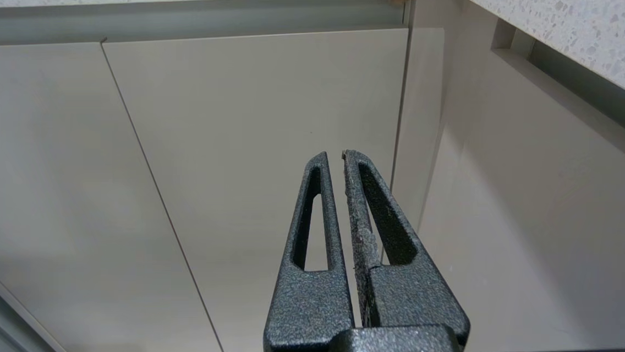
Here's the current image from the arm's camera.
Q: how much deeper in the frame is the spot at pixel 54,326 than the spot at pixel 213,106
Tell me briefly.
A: Close to 25.8 cm.
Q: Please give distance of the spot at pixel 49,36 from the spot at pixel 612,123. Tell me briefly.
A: It's about 46.5 cm.
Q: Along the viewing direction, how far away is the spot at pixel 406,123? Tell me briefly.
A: The spot at pixel 406,123 sits about 41.1 cm away.
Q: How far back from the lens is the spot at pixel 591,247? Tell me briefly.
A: Around 21.6 cm.
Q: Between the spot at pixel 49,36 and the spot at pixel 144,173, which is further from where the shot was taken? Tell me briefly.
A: The spot at pixel 144,173 is more distant.
